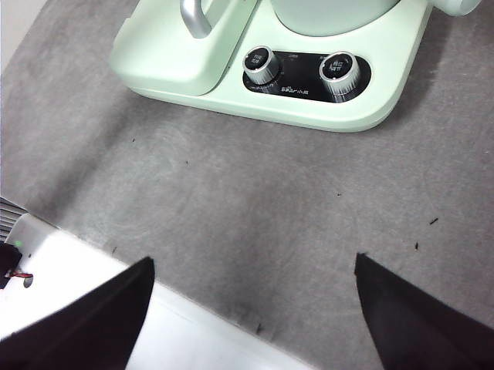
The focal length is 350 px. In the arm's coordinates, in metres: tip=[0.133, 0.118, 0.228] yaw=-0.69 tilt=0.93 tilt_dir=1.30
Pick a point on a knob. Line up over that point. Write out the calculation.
Knob: at (338, 68)
Going straight down, the gripper lands at: (372, 319)
Gap right in the image ≈ 0.013 m, ignoring height (the point only appears left of the landing spot because of the viewpoint)
Gap up in the image ≈ 0.199 m
Image right, in the arm's axes = (cos(yaw), sin(yaw)) = (cos(-0.69), sin(-0.69)) = (0.771, -0.637)
Image up, in the arm's axes = (-sin(yaw), cos(yaw)) = (0.637, 0.771)
Move = gap right × image right + gap up × image up = 0.013 × (0.771, -0.637) + 0.199 × (0.637, 0.771) = (0.137, 0.145) m
New position = tip + move = (0.133, 0.118) + (0.137, 0.145) = (0.270, 0.263) m
Length of the move = √(0.137² + 0.145²) = 0.199 m
Lined up before moving (within 0.02 m)? 0.199 ≥ 0.02, so no
